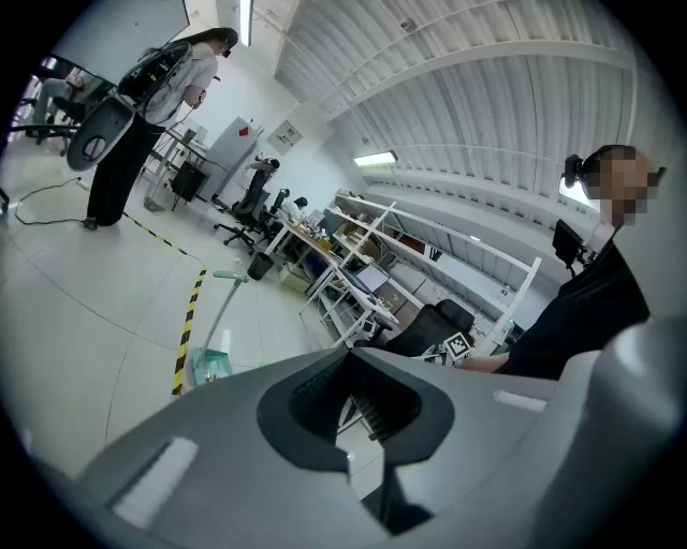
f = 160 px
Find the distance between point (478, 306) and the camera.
147 cm
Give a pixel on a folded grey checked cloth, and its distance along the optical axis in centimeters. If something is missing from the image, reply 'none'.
none
